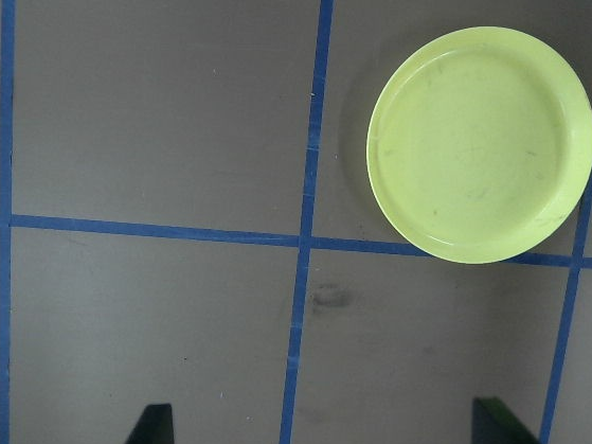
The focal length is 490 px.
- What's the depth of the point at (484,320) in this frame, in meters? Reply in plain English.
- It's 0.430 m away.
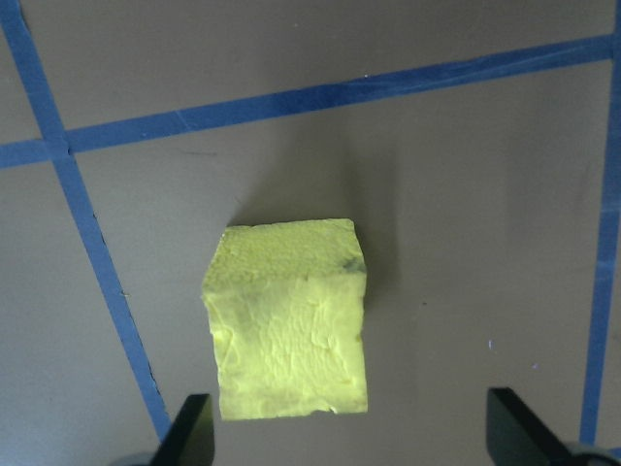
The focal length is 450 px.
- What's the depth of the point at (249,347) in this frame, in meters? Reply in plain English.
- It's 0.163 m away.
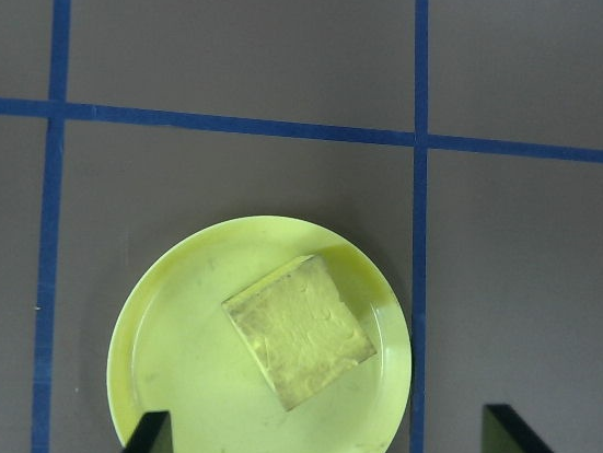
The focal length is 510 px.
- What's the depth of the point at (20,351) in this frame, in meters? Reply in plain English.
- It's 0.287 m away.
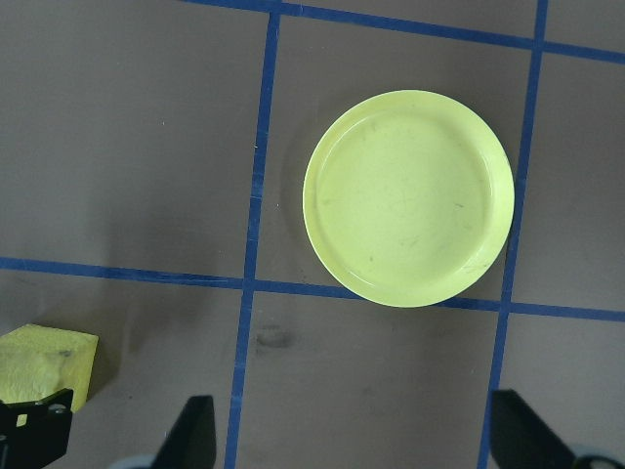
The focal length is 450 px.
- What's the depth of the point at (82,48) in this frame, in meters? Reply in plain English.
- It's 0.370 m away.
